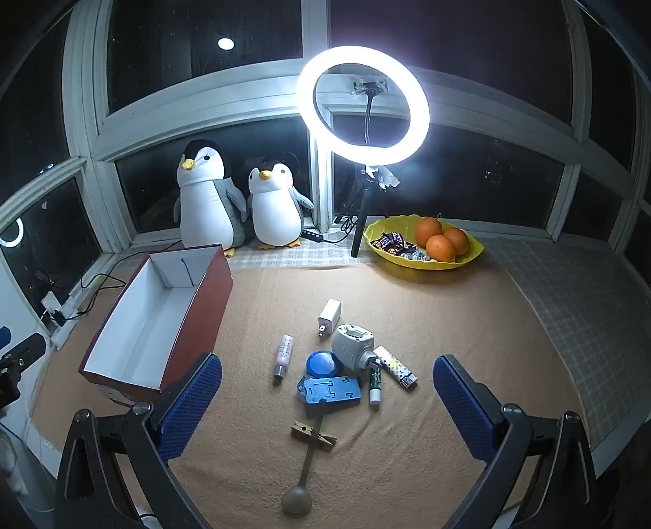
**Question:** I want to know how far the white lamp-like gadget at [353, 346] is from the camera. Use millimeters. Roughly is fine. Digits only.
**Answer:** 339

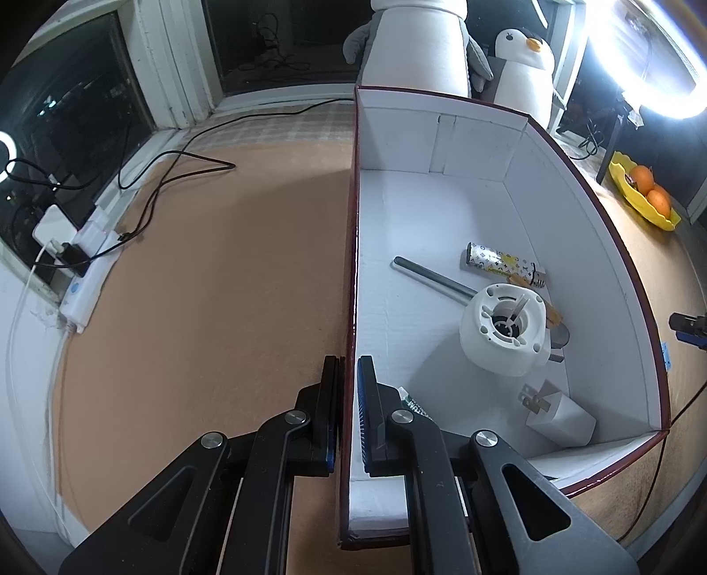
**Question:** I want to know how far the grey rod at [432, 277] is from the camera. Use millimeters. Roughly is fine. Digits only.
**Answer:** 216

